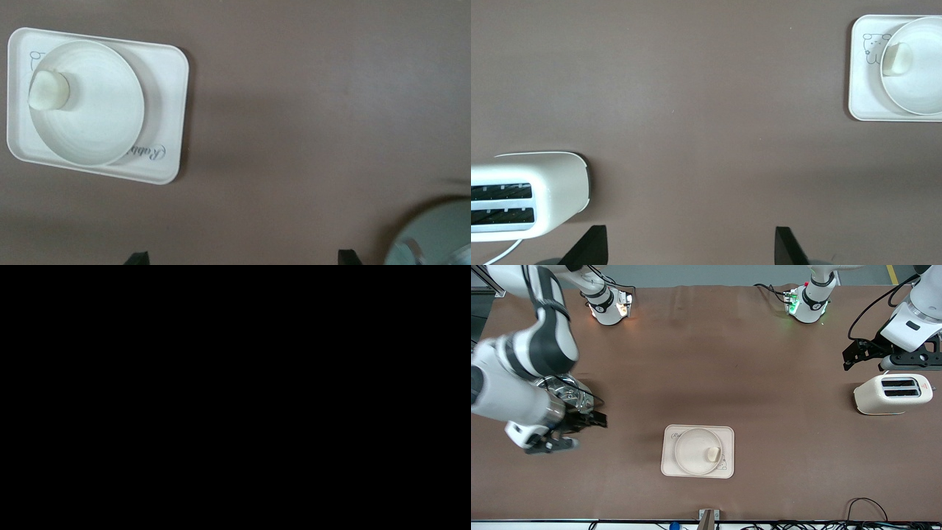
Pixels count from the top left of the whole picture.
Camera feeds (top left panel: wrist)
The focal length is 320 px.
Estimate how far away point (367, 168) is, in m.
0.483
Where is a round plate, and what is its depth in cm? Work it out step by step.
Pixel: (99, 117)
Endpoints: (43, 60), (130, 147)
Size in pixels = √((130 − 43)² + (147 − 60)²) = 123 px
Real size ≈ 19.5 cm
Depth = focal length × real size ÷ size in pixels = 320 × 19.5 ÷ 123 = 50.7 cm
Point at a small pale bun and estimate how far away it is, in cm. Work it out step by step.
Pixel: (49, 89)
Endpoints: (47, 110), (52, 71)
Size in pixels = √((52 − 47)² + (110 − 71)²) = 39 px
Real size ≈ 6.0 cm
Depth = focal length × real size ÷ size in pixels = 320 × 6.0 ÷ 39 = 49.2 cm
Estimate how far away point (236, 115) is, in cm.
49.6
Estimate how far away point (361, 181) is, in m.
0.487
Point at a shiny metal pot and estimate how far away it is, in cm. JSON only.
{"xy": [460, 263], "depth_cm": 36.0}
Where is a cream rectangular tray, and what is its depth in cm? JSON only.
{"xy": [168, 114], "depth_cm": 50.6}
